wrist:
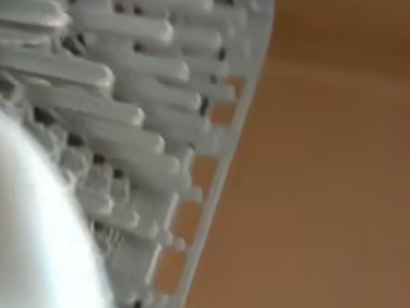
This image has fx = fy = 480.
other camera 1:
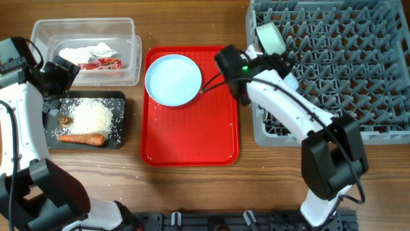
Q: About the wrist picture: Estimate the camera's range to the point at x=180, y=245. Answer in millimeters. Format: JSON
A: {"answer_mm": 513}
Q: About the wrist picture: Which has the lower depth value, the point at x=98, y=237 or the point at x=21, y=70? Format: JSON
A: {"answer": "point at x=21, y=70"}
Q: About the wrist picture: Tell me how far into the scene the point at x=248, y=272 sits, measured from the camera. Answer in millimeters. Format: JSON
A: {"answer_mm": 653}
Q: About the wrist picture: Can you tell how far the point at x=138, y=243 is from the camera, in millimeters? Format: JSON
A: {"answer_mm": 486}
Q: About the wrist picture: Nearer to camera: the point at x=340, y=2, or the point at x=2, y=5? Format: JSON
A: {"answer": "point at x=2, y=5"}
